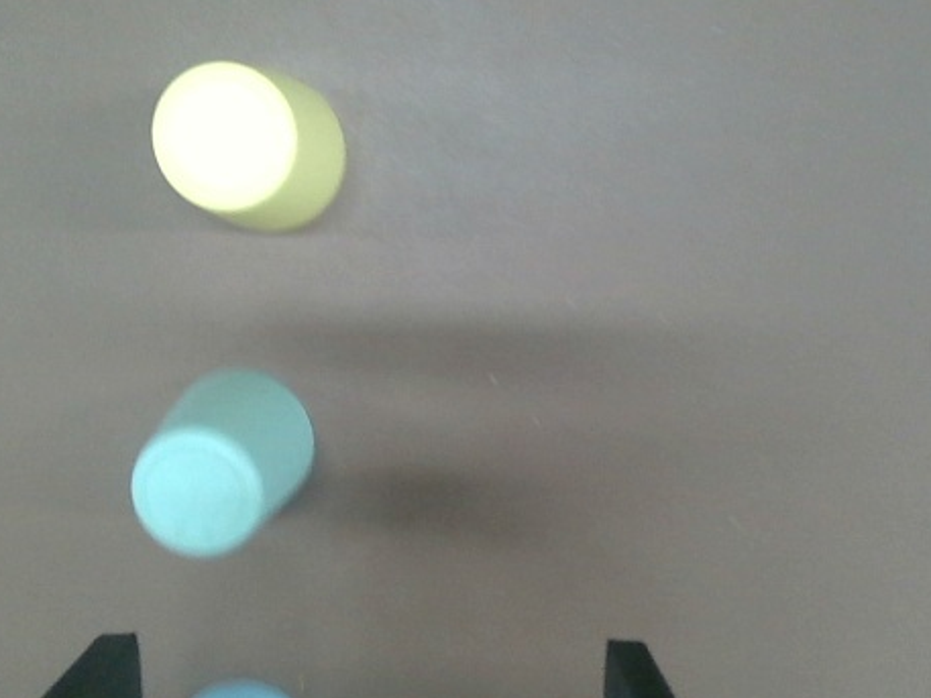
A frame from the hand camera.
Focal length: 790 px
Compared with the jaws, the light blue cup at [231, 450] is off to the left.
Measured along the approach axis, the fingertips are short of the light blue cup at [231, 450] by 0.161 metres.
